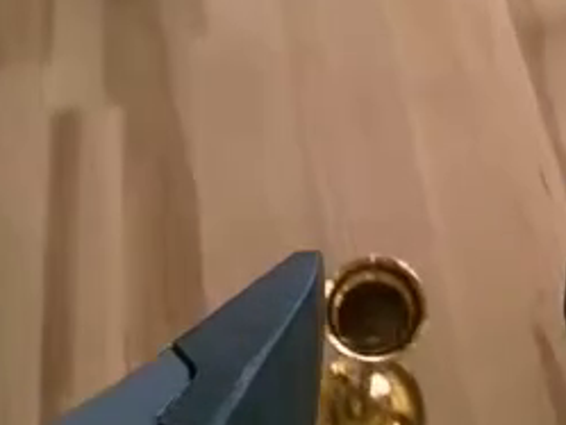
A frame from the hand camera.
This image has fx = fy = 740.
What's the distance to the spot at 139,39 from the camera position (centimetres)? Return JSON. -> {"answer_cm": 50.7}
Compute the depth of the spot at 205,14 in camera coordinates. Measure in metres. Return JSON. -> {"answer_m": 0.514}
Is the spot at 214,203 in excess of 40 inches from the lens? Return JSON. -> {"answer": false}
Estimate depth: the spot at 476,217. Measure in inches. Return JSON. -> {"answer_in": 17.3}
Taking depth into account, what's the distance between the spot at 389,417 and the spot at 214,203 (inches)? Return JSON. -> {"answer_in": 6.4}
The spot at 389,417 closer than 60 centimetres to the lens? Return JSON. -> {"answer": true}
